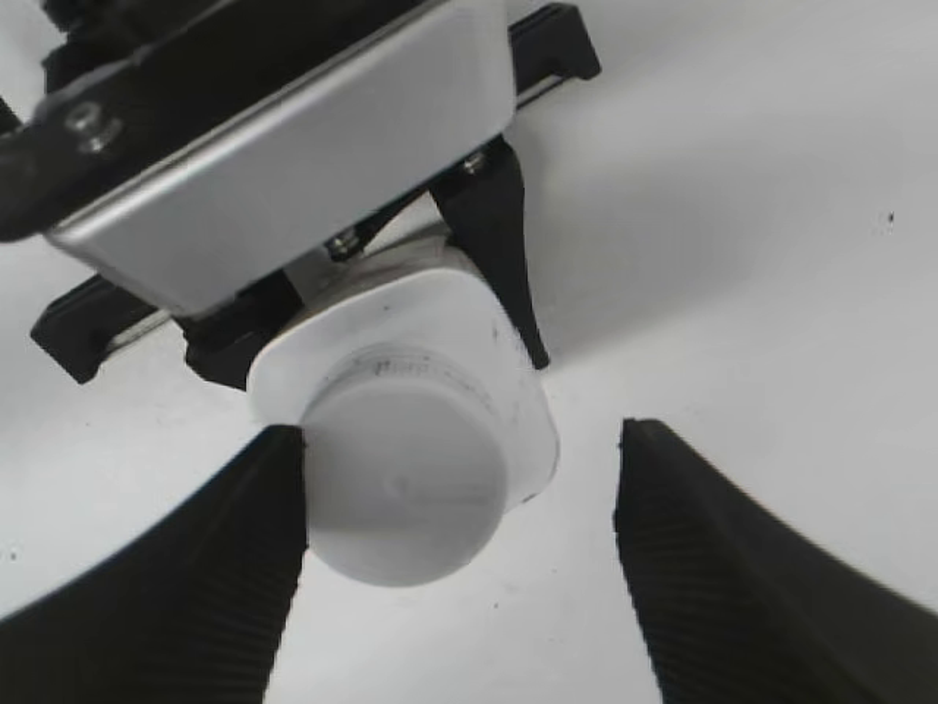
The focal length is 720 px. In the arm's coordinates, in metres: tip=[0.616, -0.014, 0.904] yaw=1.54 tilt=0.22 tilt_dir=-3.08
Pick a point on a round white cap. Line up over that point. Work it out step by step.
Round white cap: at (403, 477)
Spot straight below the gripper: (465, 474)
Gap right in the picture ≈ -0.010 m
Gap up in the picture ≈ 0.000 m
Picture right, in the arm's axes = (cos(yaw), sin(yaw)) = (cos(1.54), sin(1.54)) = (0.031, 1.000)
Picture up, in the arm's axes = (-sin(yaw), cos(yaw)) = (-1.000, 0.031)
Move = gap right · picture right + gap up · picture up = -0.010 · (0.031, 1.000) + 0.000 · (-1.000, 0.031) = (0.000, -0.010) m
New position = tip + move = (0.616, -0.014) + (0.000, -0.010) = (0.616, -0.024) m
Length of the move = √(0.000² + (-0.010)²) = 0.010 m
Lined up before the move (within 0.02 m)? 0.010 < 0.02, so yes
